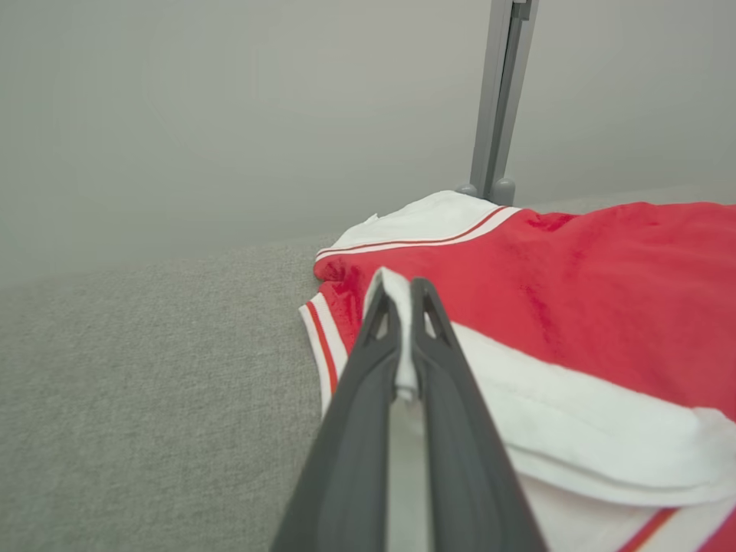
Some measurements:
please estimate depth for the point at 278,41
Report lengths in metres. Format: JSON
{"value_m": 0.439}
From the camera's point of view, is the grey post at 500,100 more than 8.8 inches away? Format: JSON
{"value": true}
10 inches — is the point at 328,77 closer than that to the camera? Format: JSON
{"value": false}
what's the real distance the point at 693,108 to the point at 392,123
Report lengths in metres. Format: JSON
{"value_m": 0.528}
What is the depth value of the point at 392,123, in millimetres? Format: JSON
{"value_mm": 513}
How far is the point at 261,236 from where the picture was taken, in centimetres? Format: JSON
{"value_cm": 60.1}
